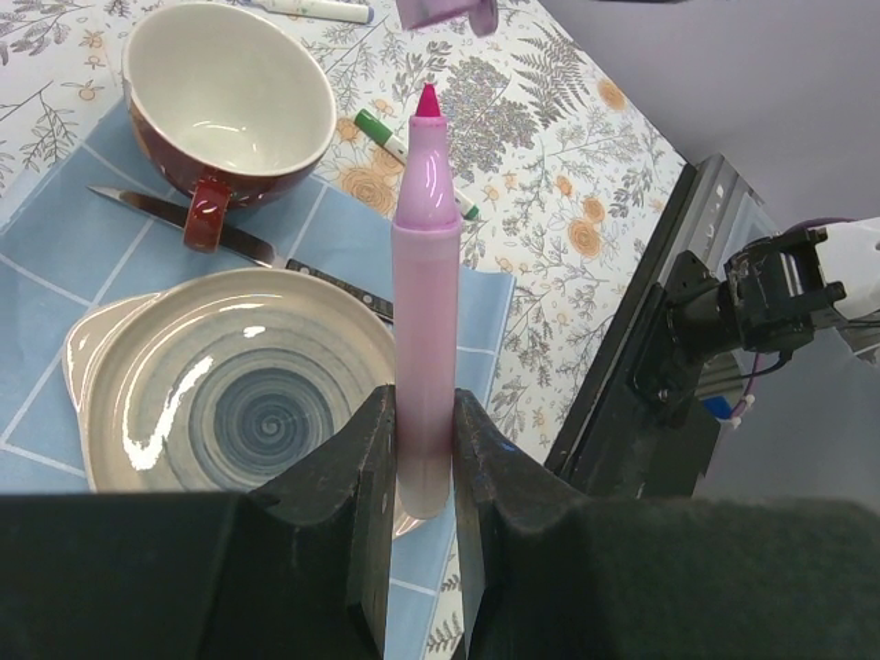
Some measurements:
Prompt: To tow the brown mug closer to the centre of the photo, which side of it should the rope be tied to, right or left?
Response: right

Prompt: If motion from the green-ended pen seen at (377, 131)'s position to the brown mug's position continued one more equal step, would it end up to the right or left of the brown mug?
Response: left

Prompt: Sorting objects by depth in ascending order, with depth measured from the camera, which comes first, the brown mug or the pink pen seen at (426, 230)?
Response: the pink pen

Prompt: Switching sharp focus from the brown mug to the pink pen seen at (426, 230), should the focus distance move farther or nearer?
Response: nearer

